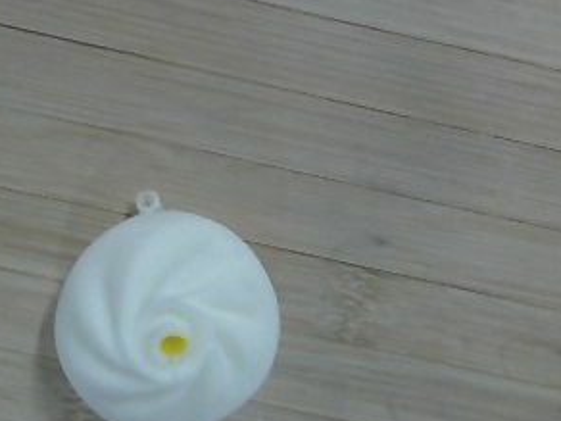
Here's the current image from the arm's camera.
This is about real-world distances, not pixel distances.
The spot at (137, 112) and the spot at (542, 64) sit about 0.118 m from each other.
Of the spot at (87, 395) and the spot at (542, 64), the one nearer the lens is the spot at (87, 395).
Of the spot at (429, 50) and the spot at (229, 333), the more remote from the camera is the spot at (429, 50).
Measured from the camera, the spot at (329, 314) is 0.264 m away.
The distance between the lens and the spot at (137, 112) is 0.250 m.
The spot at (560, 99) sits 0.268 m from the camera.
